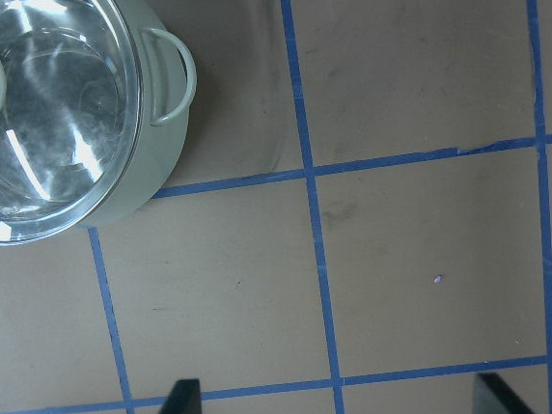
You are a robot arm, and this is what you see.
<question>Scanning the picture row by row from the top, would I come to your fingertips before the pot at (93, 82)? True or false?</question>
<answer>False.</answer>
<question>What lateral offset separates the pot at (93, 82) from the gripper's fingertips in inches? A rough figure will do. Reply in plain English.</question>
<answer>8 inches left, more or less.</answer>
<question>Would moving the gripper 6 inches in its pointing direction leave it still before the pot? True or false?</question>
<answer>True</answer>
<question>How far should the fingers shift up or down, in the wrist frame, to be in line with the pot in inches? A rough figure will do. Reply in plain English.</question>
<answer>6 inches up.</answer>
